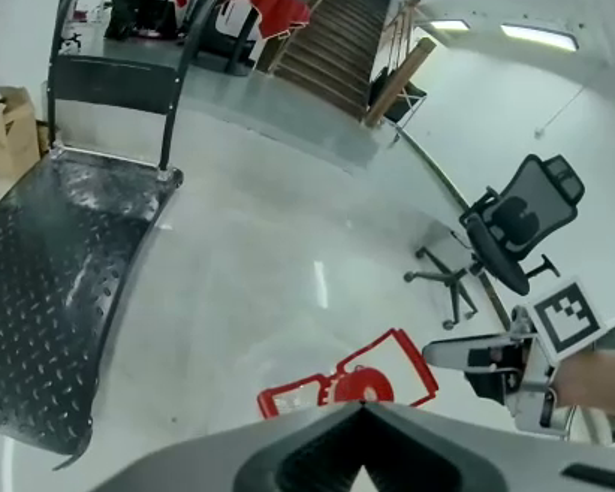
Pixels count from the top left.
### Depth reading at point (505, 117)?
Approximately 2.07 metres

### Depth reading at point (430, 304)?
Approximately 1.20 metres

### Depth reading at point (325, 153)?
Approximately 1.31 metres

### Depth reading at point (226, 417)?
Approximately 0.51 metres

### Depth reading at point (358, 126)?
Approximately 2.48 metres

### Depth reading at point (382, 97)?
Approximately 2.45 metres

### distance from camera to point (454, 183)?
Approximately 2.64 metres

